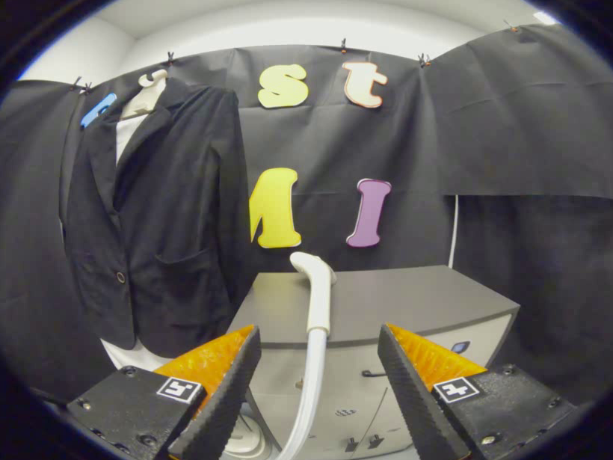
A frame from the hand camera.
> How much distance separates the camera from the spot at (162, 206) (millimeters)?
378 millimeters
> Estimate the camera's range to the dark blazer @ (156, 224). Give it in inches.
14.8 inches
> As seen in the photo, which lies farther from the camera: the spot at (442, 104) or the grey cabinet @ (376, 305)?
the spot at (442, 104)
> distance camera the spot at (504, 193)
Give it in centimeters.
58.8 centimeters
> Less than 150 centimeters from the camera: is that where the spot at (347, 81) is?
yep
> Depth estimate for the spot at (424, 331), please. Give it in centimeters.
32.8 centimeters
